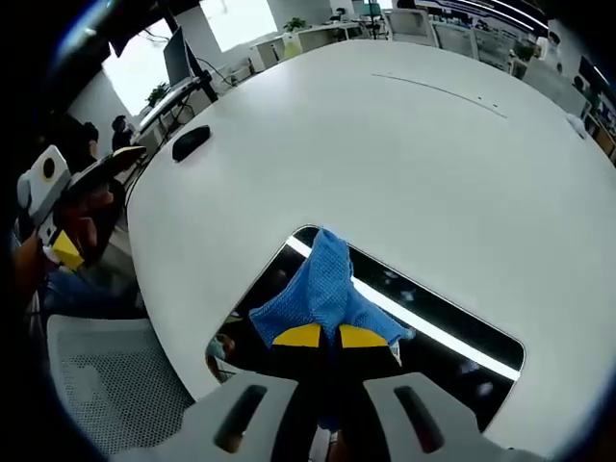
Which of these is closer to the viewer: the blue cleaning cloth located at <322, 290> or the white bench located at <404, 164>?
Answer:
the blue cleaning cloth
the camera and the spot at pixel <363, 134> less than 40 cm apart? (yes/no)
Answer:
yes
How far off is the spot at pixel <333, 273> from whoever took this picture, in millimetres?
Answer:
108 mm
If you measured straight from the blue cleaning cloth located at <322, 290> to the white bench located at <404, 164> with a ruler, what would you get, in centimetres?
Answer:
16.0 cm
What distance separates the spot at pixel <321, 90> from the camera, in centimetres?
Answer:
32.7 cm
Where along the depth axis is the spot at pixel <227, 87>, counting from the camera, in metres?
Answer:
2.909 m
